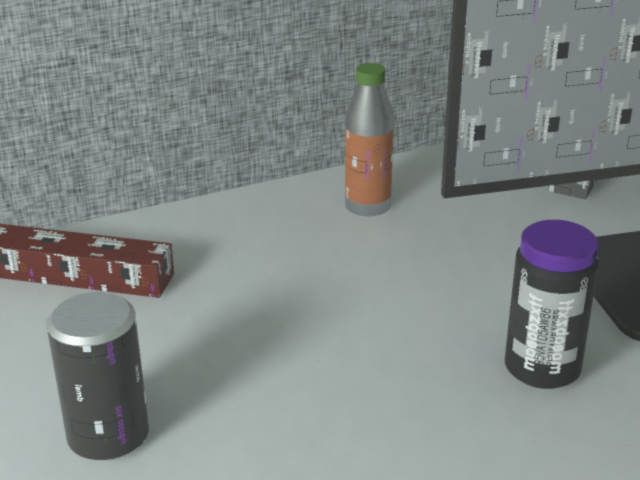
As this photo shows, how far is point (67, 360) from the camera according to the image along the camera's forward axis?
782 mm

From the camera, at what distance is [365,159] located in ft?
3.67

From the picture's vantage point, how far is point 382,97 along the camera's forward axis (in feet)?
3.59

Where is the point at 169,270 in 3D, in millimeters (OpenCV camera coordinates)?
(-148, 30, 1044)

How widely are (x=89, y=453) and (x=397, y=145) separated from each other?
0.88 metres

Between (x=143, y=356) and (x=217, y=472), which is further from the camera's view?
(x=143, y=356)

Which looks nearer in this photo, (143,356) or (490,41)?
(490,41)

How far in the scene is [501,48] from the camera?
2.821 ft

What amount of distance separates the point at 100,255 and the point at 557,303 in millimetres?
437

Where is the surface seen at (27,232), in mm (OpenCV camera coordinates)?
(-291, -7, 1059)

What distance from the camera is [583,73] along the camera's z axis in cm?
89.0

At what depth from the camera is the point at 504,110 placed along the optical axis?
0.89 metres

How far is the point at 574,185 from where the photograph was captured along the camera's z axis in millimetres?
1180

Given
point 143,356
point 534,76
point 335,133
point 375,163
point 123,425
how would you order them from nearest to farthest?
point 123,425, point 534,76, point 143,356, point 375,163, point 335,133

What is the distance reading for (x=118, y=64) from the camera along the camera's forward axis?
53.22 inches

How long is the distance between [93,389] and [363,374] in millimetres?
246

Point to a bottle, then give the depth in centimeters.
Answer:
[369, 144], 110.8 centimeters

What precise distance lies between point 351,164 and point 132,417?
1.365 feet
